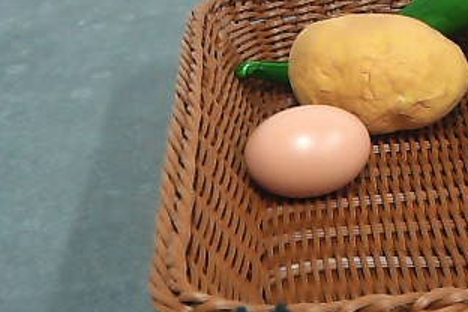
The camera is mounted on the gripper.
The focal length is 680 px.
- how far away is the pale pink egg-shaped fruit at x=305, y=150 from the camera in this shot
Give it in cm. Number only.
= 30.7
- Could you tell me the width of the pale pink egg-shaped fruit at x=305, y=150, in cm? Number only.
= 5.8
